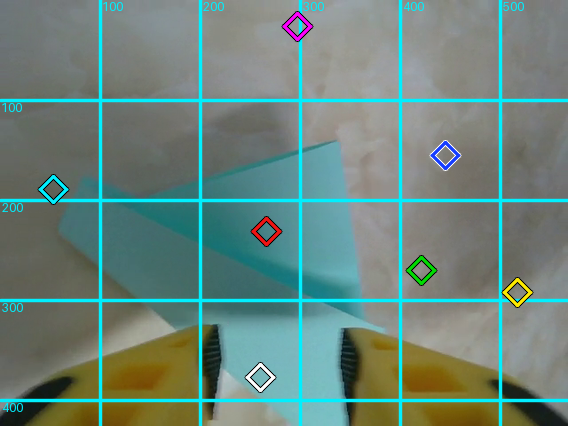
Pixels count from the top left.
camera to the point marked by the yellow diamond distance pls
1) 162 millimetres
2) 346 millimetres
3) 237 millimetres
3
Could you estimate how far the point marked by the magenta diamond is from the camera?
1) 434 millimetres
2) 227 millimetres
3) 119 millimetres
3
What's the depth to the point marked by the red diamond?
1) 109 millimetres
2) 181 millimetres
1
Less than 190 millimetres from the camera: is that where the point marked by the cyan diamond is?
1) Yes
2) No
1
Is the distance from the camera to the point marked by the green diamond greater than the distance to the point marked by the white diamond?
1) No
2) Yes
2
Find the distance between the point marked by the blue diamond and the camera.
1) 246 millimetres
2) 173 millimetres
2
